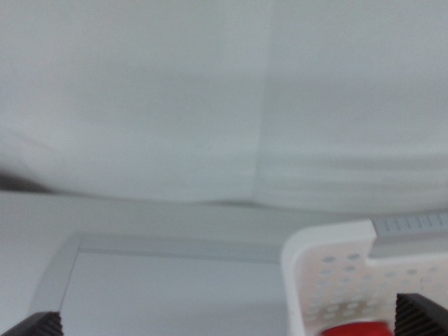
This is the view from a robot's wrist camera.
please estimate depth for the point at 407,272
Answer in cm. Reply in plain English.
The distance between the camera and the point at 407,272 comes out to 30.4 centimeters.
I wonder if the point at 166,41 is further away from the camera than the panel located at 168,279. Answer yes or no.
no
Along the camera's optical axis, how much farther is the point at 230,204 than the point at 46,36? Answer in cm. Reply in plain English.
In this image, the point at 230,204 is behind the point at 46,36 by roughly 15.4 centimeters.
Guess how far the point at 262,23 is from the lens. Answer in cm. Reply in plain English.
From the viewpoint of this photo, the point at 262,23 is 25.3 centimeters away.
Compute the depth of the point at 177,196 in camera coordinates. Answer in cm. Reply in plain English.
Along the camera's viewing axis, the point at 177,196 is 43.3 centimeters out.
